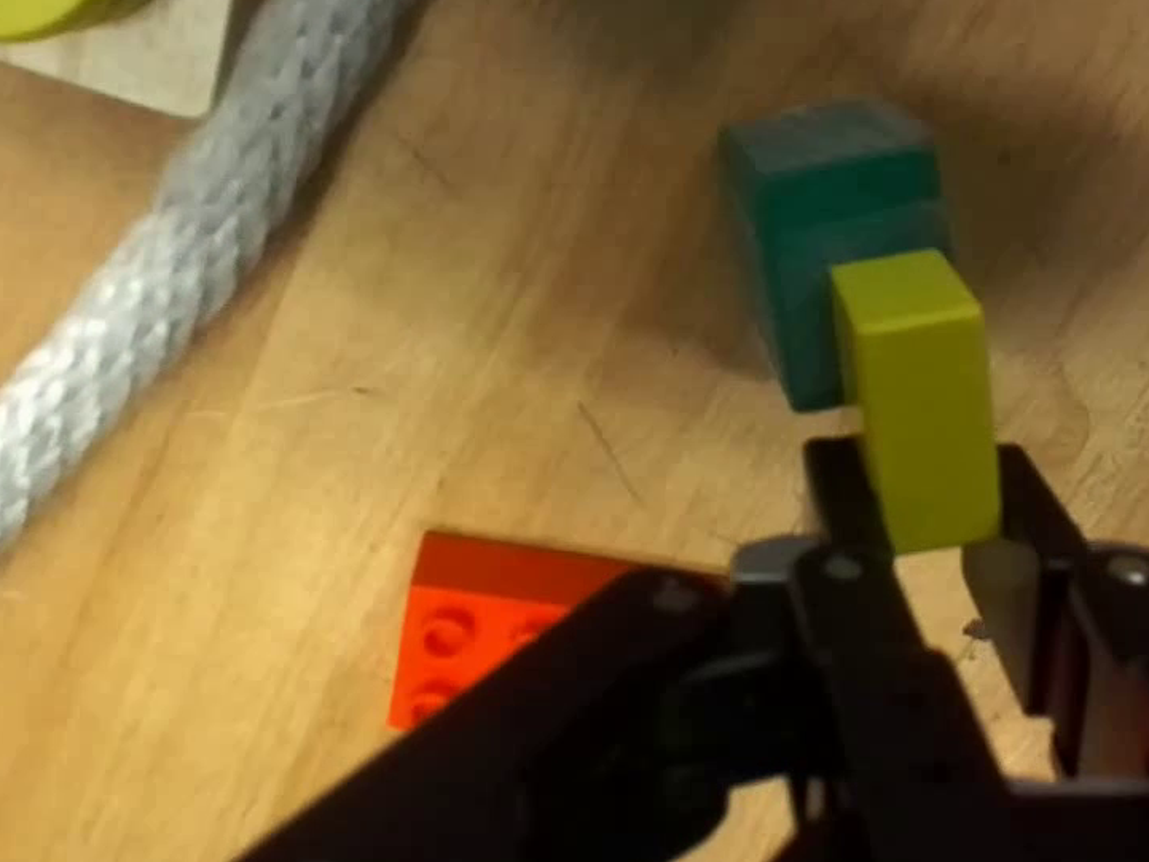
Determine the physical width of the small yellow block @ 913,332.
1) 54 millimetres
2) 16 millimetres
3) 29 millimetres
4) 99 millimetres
2
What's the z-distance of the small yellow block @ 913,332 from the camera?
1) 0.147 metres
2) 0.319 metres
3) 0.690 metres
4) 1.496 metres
1
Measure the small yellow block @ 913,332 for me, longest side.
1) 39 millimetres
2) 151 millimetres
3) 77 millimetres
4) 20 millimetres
1
